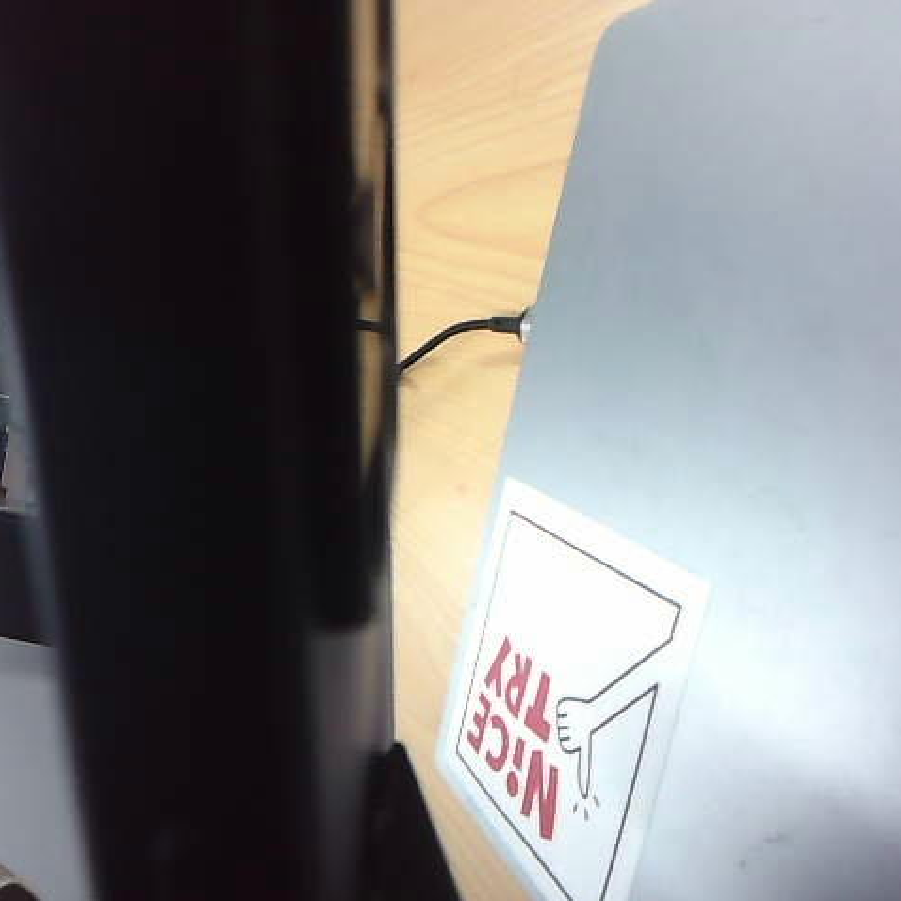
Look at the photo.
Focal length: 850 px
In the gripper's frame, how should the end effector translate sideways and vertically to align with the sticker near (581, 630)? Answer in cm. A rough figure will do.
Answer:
4 right; 7 down
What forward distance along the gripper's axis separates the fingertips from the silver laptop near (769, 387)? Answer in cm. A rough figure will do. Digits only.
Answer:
9
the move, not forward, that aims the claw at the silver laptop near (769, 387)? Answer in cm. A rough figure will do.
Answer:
7 right; 0 up
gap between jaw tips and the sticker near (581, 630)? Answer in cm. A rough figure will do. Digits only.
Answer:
12
